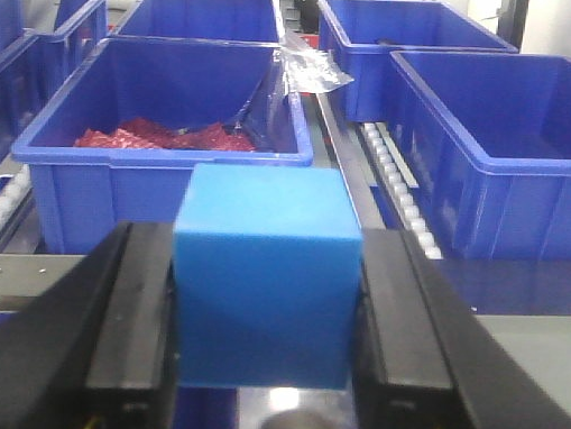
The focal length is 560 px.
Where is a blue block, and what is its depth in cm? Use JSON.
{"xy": [268, 289], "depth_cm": 10.0}
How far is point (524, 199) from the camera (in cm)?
68.2
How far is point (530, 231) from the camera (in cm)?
70.6
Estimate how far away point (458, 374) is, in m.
0.075
